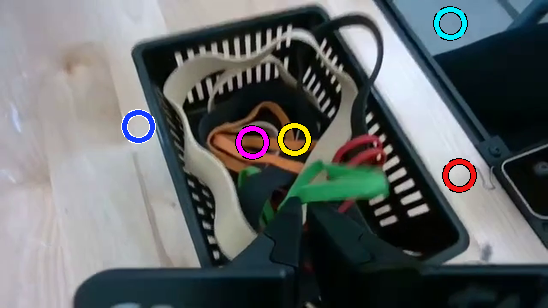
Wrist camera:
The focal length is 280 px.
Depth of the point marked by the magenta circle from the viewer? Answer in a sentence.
The range from the camera to the point marked by the magenta circle is 16.3 centimetres.
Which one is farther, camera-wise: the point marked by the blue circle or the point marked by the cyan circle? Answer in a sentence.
Seen from the camera, of the point marked by the blue circle and the point marked by the cyan circle the further one is the point marked by the cyan circle.
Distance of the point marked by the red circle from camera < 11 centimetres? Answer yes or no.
no
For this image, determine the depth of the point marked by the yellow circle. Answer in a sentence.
Seen from the camera, the point marked by the yellow circle lies at a depth of 17.5 centimetres.
